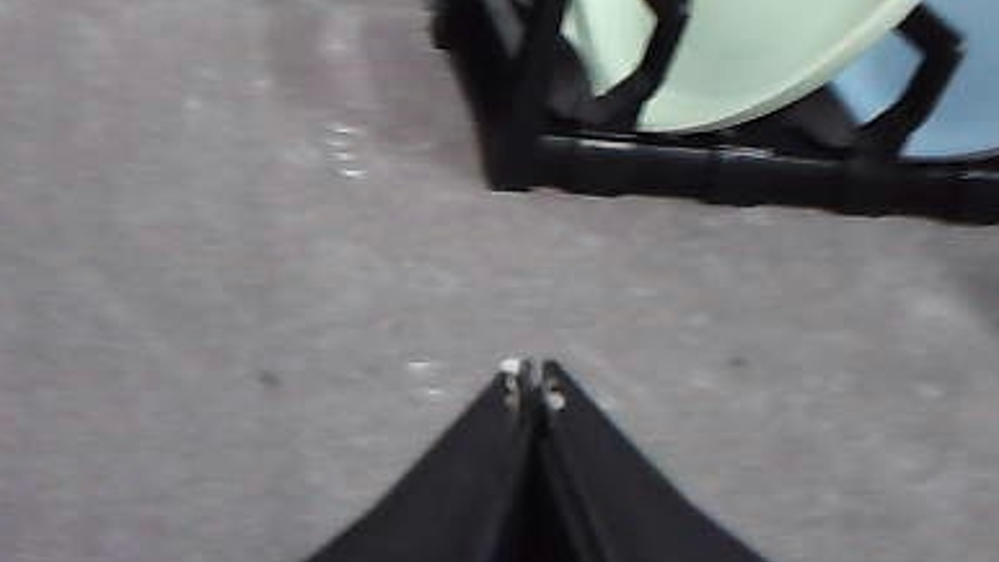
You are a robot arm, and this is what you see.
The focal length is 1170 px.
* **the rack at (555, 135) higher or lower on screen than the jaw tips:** Higher.
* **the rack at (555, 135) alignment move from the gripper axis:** Right by 0.8cm / down by 6.6cm.
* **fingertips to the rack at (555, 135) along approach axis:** 28.5cm.
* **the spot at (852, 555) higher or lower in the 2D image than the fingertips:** Lower.
